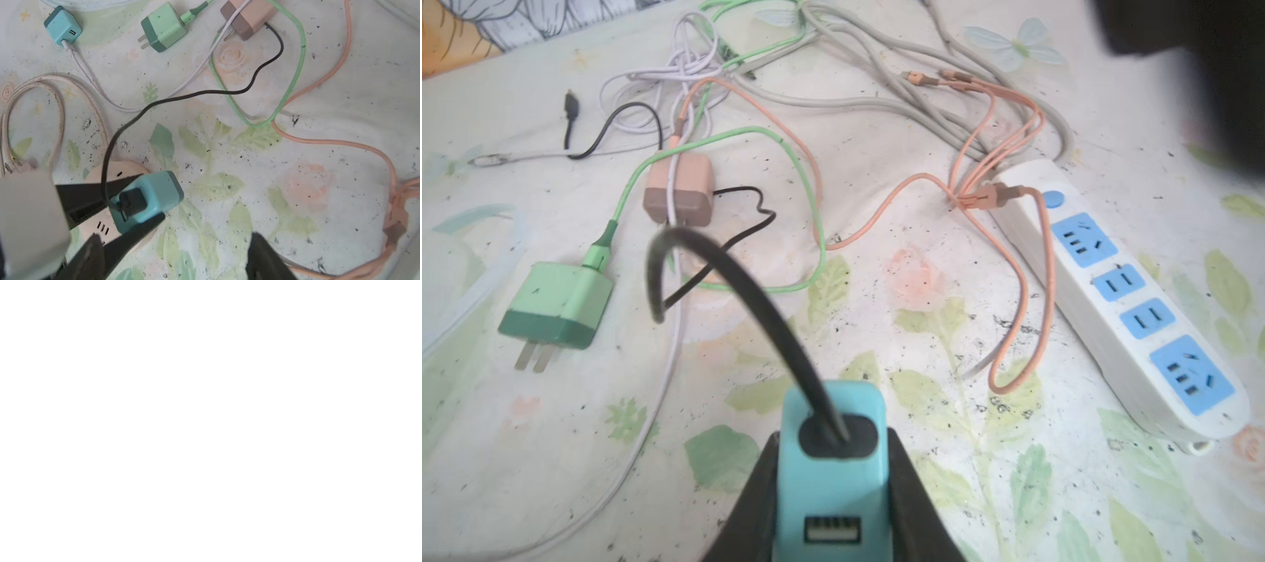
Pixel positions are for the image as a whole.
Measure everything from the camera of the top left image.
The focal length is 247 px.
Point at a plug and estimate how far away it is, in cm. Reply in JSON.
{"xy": [153, 198], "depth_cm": 16.8}
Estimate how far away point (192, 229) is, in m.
0.277
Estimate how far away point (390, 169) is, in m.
0.221
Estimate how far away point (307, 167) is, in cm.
24.7
